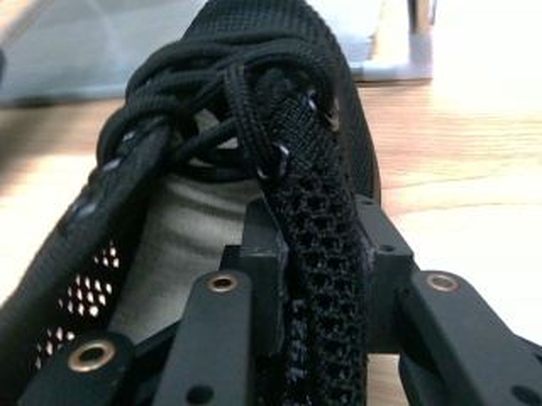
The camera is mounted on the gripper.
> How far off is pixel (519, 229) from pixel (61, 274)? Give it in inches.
approximately 5.9 inches
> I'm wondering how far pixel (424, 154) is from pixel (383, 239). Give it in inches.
approximately 3.9 inches
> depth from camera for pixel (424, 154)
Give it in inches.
approximately 6.6 inches
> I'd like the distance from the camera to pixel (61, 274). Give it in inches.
approximately 3.0 inches
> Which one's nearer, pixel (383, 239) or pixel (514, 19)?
pixel (383, 239)
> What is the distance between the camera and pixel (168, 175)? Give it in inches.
approximately 3.7 inches
